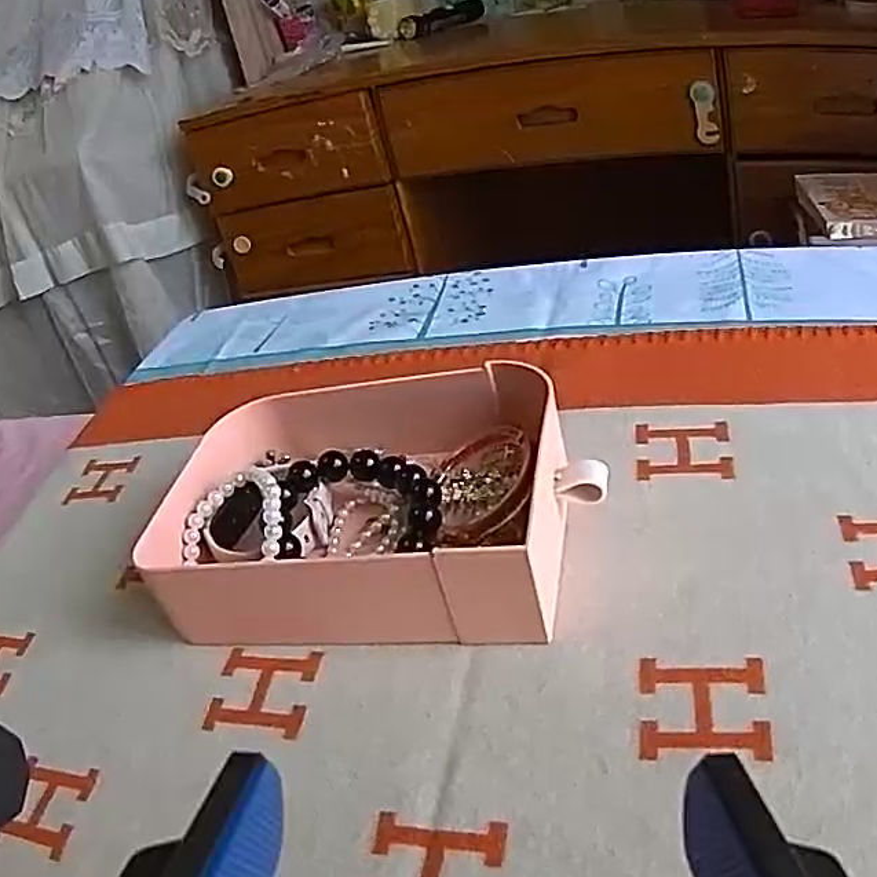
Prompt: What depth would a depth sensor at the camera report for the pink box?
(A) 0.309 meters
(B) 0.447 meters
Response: A

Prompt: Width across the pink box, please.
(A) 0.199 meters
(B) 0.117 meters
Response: A

